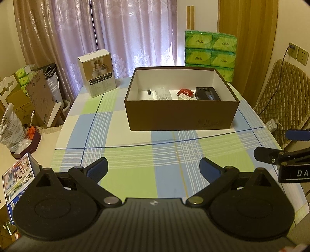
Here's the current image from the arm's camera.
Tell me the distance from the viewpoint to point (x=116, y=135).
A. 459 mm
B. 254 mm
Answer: A.
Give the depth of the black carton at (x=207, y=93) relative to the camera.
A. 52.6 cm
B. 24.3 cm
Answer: A.
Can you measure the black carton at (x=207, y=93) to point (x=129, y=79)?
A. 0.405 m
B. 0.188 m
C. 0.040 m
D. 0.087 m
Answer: A.
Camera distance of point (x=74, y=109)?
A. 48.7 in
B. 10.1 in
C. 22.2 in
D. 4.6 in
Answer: C.
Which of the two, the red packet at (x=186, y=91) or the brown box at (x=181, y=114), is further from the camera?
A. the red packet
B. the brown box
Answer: A.
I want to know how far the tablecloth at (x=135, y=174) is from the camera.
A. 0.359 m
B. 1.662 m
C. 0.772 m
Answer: A.
